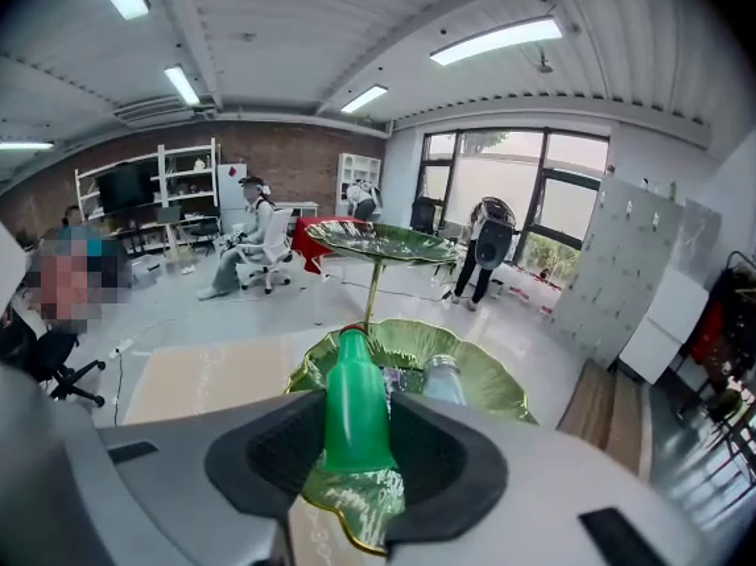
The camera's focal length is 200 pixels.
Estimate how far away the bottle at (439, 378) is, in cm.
16.0
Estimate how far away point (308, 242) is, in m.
1.38
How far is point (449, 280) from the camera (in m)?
2.88
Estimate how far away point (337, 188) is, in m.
4.45
